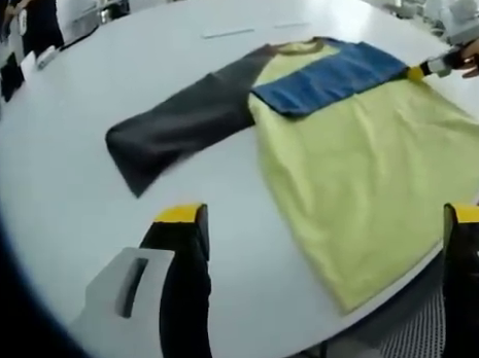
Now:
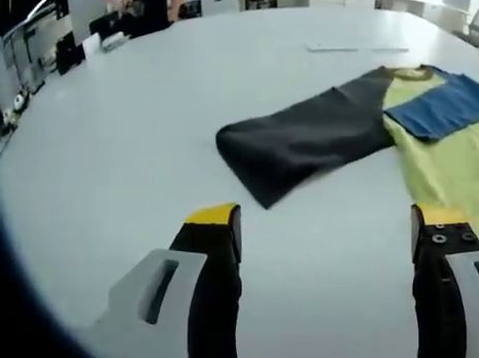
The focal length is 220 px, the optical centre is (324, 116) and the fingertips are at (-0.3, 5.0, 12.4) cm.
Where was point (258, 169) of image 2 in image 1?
[133, 162]
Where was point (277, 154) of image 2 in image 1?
[143, 146]
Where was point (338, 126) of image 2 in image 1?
[204, 111]
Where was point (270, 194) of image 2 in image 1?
[141, 184]
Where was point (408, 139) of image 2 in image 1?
[268, 116]
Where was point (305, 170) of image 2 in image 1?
[166, 157]
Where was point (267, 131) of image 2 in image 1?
[142, 125]
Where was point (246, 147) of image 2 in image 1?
[123, 143]
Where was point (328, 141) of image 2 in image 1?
[191, 127]
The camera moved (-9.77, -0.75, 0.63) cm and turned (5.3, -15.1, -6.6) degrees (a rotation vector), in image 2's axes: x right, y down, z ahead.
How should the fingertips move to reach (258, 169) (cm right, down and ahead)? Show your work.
Same point in image 1: (133, 162)
Lens distortion: too large to triangulate
Estimated depth ≈ 19.9 cm
Right of the camera ≈ -6.3 cm
Down from the camera ≈ 5.1 cm
Offset = (right, down, depth) - fingertips = (-6.3, 5.1, 19.9) - (-0.3, 5.0, 12.4) = (-6.0, 0.1, 7.5) cm
If I closed now, would that point be between the fingertips? no
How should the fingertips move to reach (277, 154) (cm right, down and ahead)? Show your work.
Same point in image 1: (143, 146)
Lens distortion: too large to triangulate
Estimated depth ≈ 20.7 cm
Right of the camera ≈ -4.5 cm
Down from the camera ≈ 3.8 cm
Offset = (right, down, depth) - fingertips = (-4.5, 3.8, 20.7) - (-0.3, 5.0, 12.4) = (-4.2, -1.2, 8.3) cm
If I closed now, would that point be between the fingertips? no
